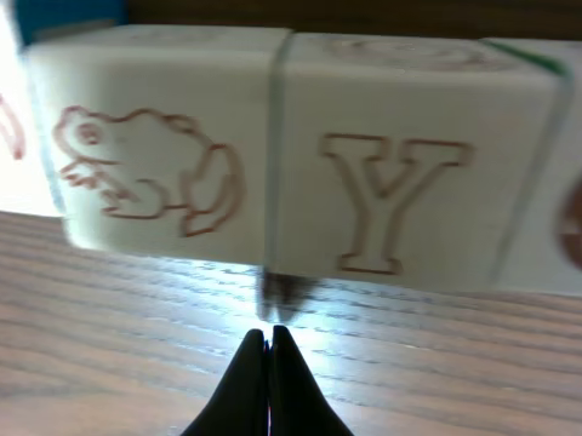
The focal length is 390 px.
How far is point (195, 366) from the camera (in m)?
0.114
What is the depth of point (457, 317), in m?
0.092
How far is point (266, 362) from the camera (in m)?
0.077
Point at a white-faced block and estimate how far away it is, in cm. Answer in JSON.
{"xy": [152, 90], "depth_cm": 4.6}
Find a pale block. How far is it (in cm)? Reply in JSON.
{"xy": [581, 248], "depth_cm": 4.8}
